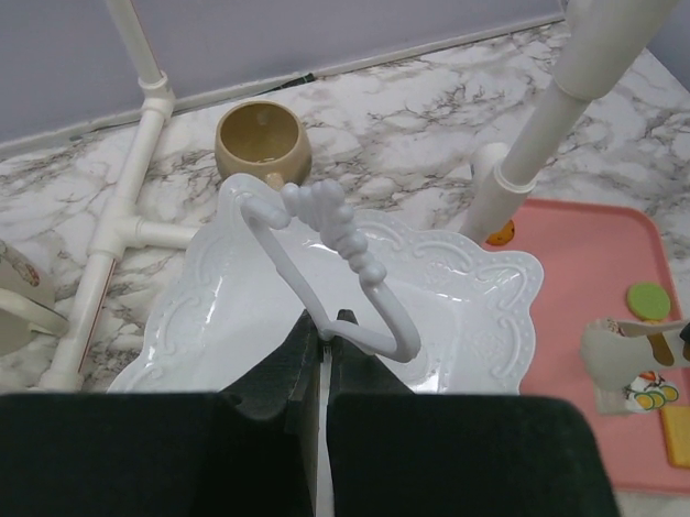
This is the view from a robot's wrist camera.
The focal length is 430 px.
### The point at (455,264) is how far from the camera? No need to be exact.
roughly 0.19 m

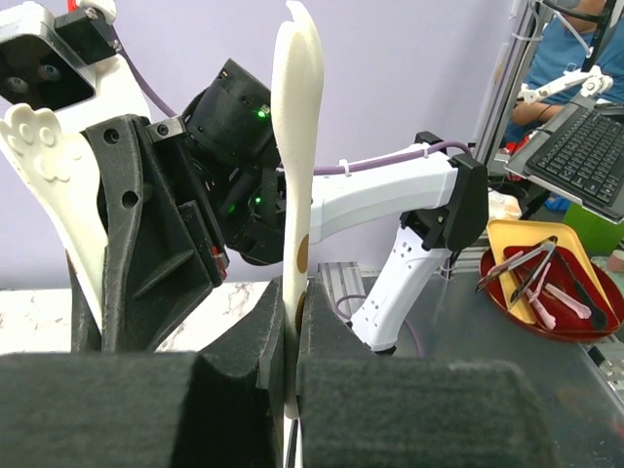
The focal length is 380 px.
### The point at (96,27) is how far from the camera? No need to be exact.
roughly 0.19 m

